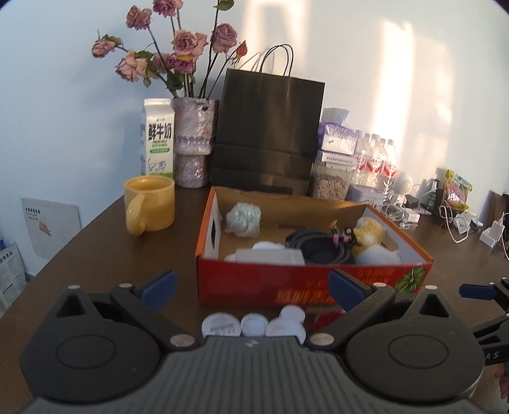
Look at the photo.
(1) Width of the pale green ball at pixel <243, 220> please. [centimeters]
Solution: 6 cm
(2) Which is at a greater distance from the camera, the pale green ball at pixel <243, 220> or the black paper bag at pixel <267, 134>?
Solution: The black paper bag
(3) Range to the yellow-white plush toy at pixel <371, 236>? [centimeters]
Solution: 35 cm
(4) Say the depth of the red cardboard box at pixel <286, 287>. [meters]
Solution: 0.25 m
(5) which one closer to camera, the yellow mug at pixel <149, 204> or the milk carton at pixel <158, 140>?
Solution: The yellow mug
